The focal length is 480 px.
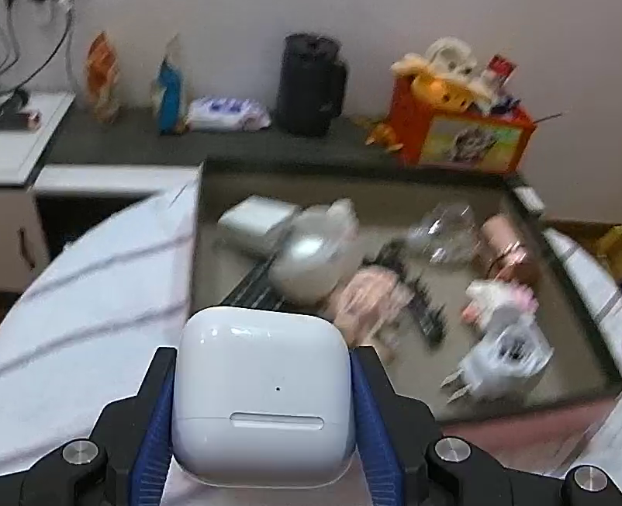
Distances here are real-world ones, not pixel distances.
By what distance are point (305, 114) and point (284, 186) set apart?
737 mm

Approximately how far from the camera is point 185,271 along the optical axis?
13.88 inches

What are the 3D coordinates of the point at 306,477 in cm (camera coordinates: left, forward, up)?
(0.0, 9.9, -5.0)

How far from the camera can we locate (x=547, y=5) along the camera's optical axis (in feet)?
3.532

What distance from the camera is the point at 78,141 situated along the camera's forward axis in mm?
985

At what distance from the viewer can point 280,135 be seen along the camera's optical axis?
43.85 inches

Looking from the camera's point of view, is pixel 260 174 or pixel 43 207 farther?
pixel 43 207

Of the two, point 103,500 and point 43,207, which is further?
point 43,207

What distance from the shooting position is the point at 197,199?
0.328m

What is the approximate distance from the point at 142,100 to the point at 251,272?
971 millimetres

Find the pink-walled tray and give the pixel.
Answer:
(524,407)

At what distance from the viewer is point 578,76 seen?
1.238 metres

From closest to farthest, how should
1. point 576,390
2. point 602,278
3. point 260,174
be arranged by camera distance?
1. point 576,390
2. point 260,174
3. point 602,278

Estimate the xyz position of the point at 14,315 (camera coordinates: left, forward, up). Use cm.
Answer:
(21.1, 29.4, -4.7)

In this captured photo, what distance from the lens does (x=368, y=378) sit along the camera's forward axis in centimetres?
10.5

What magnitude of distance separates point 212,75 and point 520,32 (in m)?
0.849

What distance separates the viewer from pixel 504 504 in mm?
65

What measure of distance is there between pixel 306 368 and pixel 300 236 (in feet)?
0.680

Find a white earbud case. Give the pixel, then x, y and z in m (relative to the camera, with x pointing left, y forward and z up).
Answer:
(263, 395), at (0.010, 0.099, -0.030)
